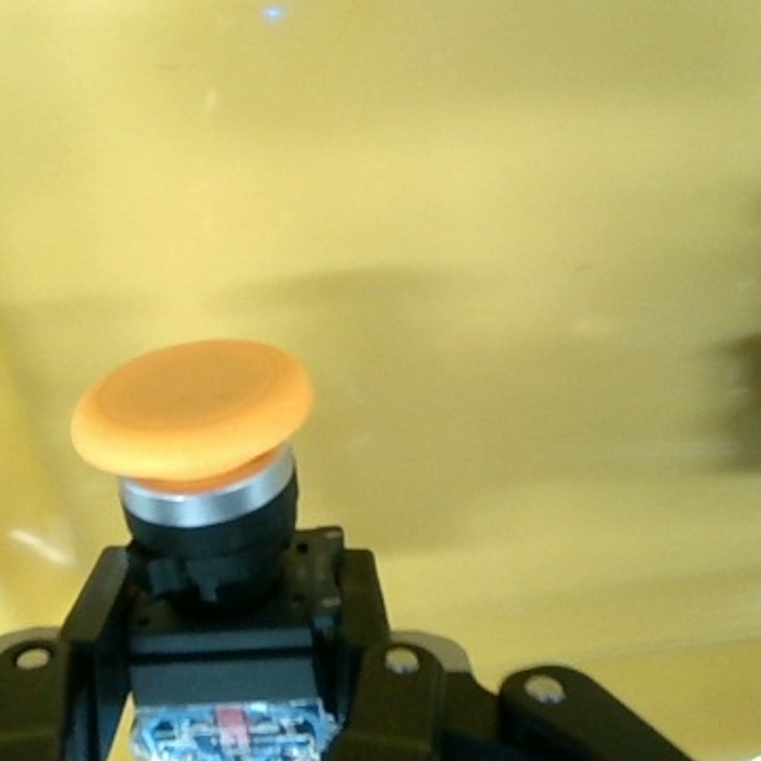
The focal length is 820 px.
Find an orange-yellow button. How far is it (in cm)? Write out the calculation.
Position in the image: (199, 410)
Edges: (76, 411), (308, 411)
Apparent size = 308 - 76 = 232 px
Real size ≈ 4.0 cm
Depth = focal length · real size / apparent size = 820 · 4.0 / 232 = 14.1 cm
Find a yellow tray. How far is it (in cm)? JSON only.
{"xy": [504, 104], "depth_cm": 18.4}
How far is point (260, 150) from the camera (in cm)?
18.8
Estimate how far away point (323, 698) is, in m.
0.132
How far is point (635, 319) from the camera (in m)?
0.204
